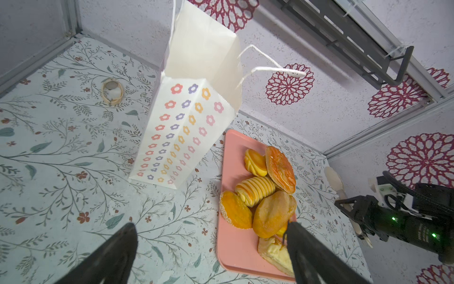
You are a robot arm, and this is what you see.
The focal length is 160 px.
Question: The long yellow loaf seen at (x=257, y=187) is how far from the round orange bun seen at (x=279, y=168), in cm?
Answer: 9 centimeters or so.

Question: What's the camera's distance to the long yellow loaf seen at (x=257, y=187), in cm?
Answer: 44 centimeters.

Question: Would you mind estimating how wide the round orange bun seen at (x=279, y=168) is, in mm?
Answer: Looks like 75 millimeters.

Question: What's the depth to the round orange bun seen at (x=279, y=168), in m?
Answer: Approximately 0.47 meters.

